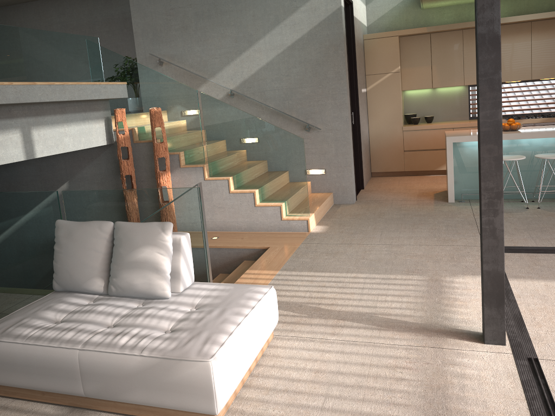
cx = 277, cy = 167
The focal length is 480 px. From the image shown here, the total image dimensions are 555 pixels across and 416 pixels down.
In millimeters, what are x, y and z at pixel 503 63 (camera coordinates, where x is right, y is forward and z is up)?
(3800, 8063, 1764)

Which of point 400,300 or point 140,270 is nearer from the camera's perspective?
point 140,270

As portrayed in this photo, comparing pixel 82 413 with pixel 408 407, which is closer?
pixel 408 407

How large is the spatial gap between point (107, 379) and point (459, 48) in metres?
7.67

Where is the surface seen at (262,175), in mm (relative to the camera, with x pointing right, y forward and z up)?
(-189, 5851, -91)

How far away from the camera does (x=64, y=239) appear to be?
3.35 metres

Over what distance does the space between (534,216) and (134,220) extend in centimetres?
444

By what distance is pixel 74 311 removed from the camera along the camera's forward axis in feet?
9.95

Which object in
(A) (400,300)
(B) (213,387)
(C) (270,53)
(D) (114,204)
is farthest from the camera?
(C) (270,53)

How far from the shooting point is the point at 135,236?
3.18 metres

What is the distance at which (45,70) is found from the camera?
512cm

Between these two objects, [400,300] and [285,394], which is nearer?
[285,394]

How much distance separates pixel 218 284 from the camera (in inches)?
131

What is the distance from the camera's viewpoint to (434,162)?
845 cm

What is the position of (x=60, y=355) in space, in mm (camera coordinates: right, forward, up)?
(-1174, 2591, -1016)

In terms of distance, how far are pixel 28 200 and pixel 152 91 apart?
7.60 feet

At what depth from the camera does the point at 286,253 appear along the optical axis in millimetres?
5014

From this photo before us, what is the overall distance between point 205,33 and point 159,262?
486 centimetres

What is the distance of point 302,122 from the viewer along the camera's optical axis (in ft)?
22.8

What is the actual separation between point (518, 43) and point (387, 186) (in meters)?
3.22

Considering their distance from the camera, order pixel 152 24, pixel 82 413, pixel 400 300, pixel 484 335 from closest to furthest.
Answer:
pixel 82 413 < pixel 484 335 < pixel 400 300 < pixel 152 24

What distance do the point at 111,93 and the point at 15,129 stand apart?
1.28m

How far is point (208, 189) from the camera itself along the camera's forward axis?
6.01 meters
